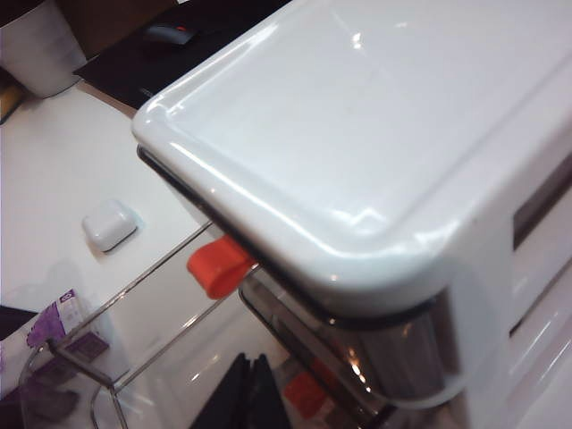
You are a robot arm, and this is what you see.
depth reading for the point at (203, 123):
13.5 centimeters
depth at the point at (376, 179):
8.9 centimeters
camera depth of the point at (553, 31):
10.3 centimeters
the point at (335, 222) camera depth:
8.4 centimeters
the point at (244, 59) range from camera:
16.1 centimeters
